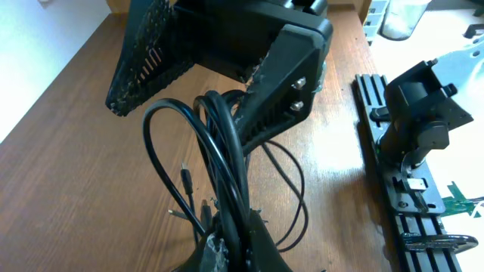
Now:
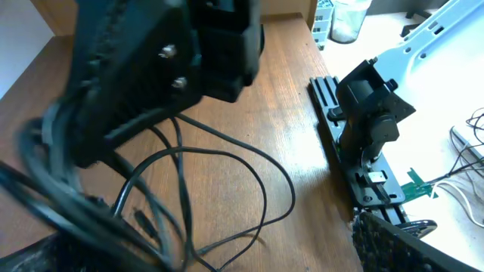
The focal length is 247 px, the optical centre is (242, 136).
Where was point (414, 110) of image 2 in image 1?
[471, 119]
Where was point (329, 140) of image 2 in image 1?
[368, 140]
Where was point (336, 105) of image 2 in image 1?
[381, 105]
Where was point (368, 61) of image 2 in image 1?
[426, 62]
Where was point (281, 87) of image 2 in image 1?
[324, 80]
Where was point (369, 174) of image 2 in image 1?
[408, 180]
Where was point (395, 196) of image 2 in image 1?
[434, 206]
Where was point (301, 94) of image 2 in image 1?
[344, 90]
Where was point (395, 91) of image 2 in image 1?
[452, 97]
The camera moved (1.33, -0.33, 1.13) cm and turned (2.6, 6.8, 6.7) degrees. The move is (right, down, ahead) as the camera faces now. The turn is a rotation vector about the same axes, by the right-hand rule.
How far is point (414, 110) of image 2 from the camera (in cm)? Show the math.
In image 1: (471, 119)
Lens distortion: small
Corrected for the turn = (471, 119) rotated by (-2.6, -6.8, -6.7) degrees = (418, 109)
Disparity in x = 418 - 414 = 4 px, too small to triangulate
Depth by eye ≈ 30.5 cm
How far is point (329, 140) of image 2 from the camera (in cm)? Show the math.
In image 1: (368, 140)
Lens distortion: small
Corrected for the turn = (368, 140) rotated by (-2.6, -6.8, -6.7) degrees = (333, 138)
Disparity in x = 333 - 329 = 4 px, too small to triangulate
Depth by eye ≈ 45.5 cm
